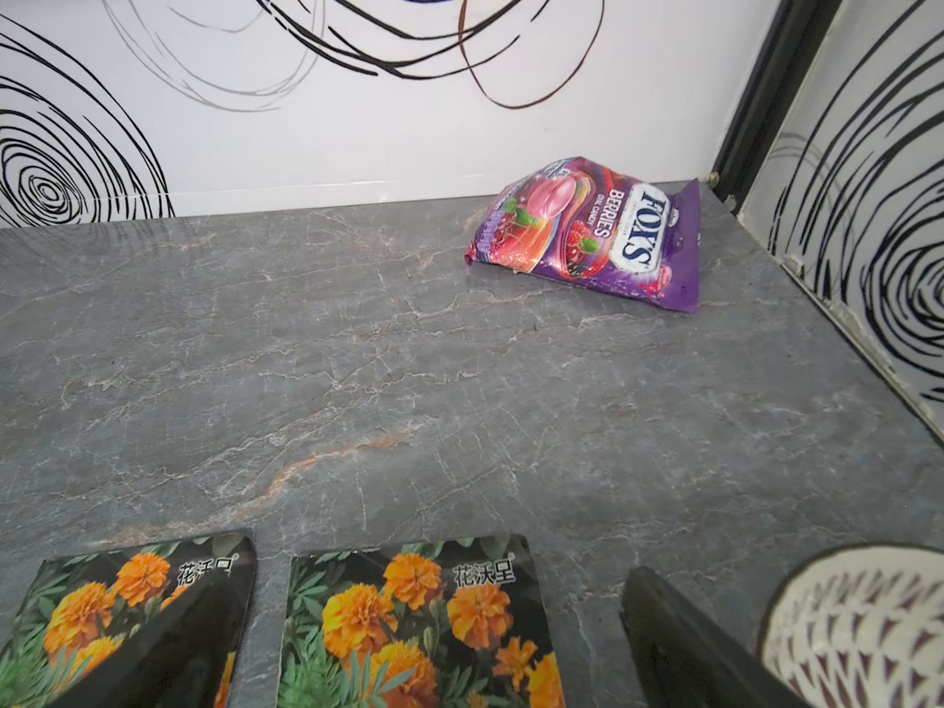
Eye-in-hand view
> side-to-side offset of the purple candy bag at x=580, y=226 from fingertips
right 11.2 cm
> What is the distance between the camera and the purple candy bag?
30.7 cm
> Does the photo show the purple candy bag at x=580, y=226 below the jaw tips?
no
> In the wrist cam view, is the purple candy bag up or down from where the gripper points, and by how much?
up 3.5 cm
